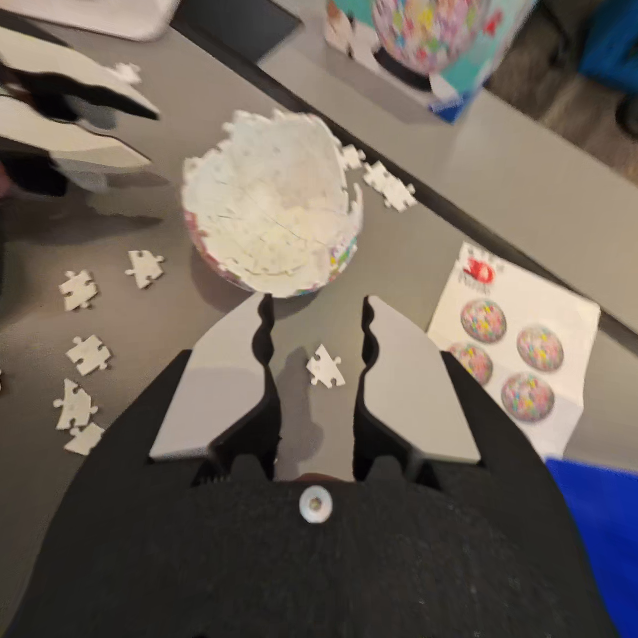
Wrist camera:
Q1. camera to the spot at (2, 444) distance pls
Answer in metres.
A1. 0.221 metres

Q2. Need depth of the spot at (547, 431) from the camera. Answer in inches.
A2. 9.5 inches

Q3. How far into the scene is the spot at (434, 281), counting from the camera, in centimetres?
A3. 27.1 centimetres

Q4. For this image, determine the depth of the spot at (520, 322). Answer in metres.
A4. 0.264 metres

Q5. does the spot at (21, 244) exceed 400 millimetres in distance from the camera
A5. No

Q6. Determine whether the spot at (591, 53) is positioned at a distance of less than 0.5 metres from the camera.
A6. No

